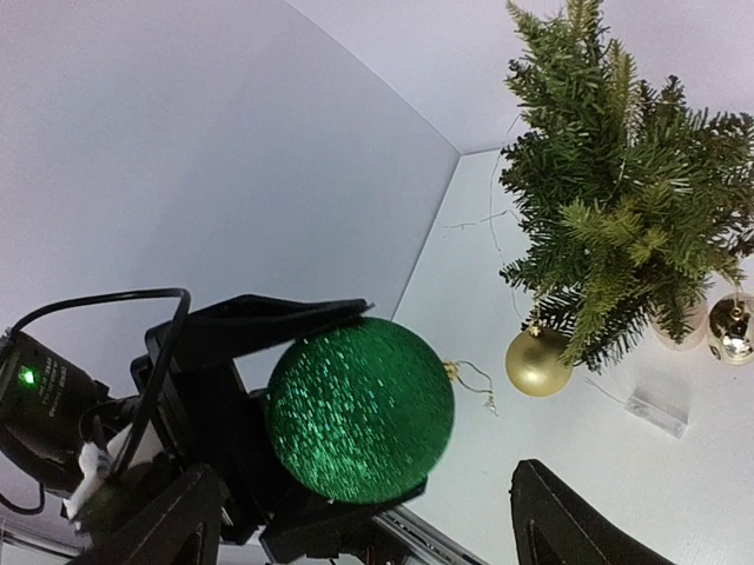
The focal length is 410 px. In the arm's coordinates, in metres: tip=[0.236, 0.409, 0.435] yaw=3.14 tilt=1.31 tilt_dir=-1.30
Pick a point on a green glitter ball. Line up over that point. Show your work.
Green glitter ball: at (359, 393)
Where the gripper would land: (651, 511)
Offset right in the picture ≈ -0.017 m
Offset up in the picture ≈ 0.038 m
Picture right, in the arm's axes = (cos(yaw), sin(yaw)) = (cos(3.14), sin(3.14)) = (-1.000, 0.002)
Picture up, in the arm's axes = (-sin(yaw), cos(yaw)) = (-0.002, -1.000)
Move = offset right * picture right + offset up * picture up = -0.017 * (-1.000, 0.002) + 0.038 * (-0.002, -1.000) = (0.017, -0.038) m
Target = tip + move = (0.236, 0.409) + (0.017, -0.038) = (0.253, 0.371) m
Distance to move = sqrt(0.017^2 + (-0.038)^2) = 0.042 m
Lined up before moving (within 0.02 m)? 0.042 >= 0.02, so no
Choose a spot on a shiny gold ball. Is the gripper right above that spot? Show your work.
Shiny gold ball: at (535, 370)
Where the gripper would land: (651, 511)
Offset right in the picture ≈ -0.019 m
Offset up in the picture ≈ 0.117 m
Picture right, in the arm's axes = (cos(yaw), sin(yaw)) = (cos(3.14), sin(3.14)) = (-1.000, 0.002)
Picture up, in the arm's axes = (-sin(yaw), cos(yaw)) = (-0.002, -1.000)
Move = offset right * picture right + offset up * picture up = -0.019 * (-1.000, 0.002) + 0.117 * (-0.002, -1.000) = (0.019, -0.117) m
Target = tip + move = (0.236, 0.409) + (0.019, -0.117) = (0.255, 0.292) m
Distance to move = sqrt(0.019^2 + (-0.117)^2) = 0.119 m
Lined up (within 0.02 m)? 0.119 >= 0.02, so no
